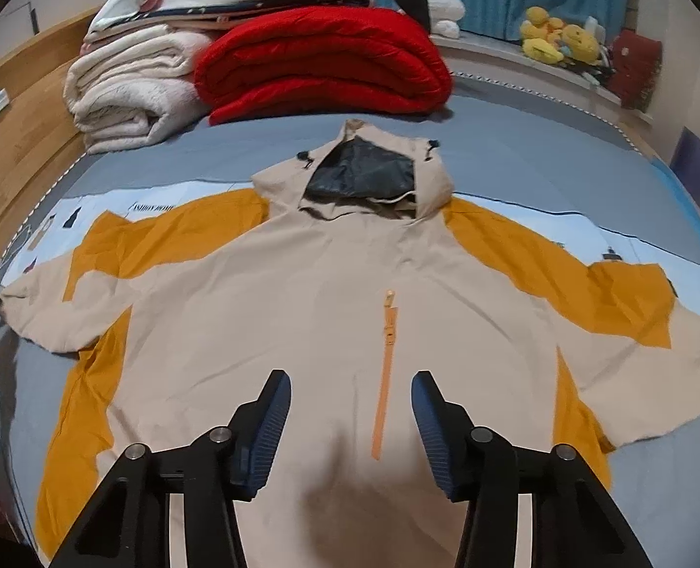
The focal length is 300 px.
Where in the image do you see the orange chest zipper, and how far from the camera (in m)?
[387, 367], 0.252 m

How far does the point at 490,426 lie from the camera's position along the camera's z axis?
212mm

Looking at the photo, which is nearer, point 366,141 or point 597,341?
point 597,341

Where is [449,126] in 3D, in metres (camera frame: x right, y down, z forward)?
(0.210, -0.339, 0.554)

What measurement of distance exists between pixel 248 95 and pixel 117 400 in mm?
628

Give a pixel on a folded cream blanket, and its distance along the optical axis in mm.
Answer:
(133, 94), 489 mm

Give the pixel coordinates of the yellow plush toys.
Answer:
(558,40)

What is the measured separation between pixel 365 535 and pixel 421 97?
68.5 cm

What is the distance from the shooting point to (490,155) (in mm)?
480

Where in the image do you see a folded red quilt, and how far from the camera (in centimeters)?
[324,60], 47.4 centimeters

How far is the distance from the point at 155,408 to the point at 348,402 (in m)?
0.184

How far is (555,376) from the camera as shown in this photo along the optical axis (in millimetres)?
229

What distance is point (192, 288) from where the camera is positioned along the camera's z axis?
0.294m

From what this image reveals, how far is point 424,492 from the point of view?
18.4 cm

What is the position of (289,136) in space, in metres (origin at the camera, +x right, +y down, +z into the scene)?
(-0.118, -0.293, 0.535)

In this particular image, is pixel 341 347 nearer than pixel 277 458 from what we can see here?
No

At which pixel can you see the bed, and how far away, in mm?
(519, 143), 520 mm

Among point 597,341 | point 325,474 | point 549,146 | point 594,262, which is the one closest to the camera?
point 325,474

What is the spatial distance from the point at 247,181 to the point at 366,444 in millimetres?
421

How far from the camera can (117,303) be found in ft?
0.905

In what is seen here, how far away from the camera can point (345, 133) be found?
48.6 cm

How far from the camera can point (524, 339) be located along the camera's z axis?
0.258m
